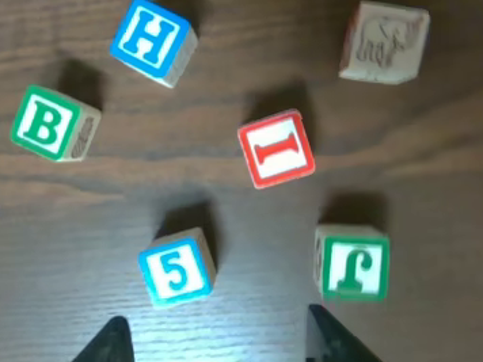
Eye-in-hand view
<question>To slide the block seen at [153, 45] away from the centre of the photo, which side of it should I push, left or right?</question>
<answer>right</answer>
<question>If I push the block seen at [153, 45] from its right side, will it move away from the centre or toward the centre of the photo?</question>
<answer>away from the centre</answer>
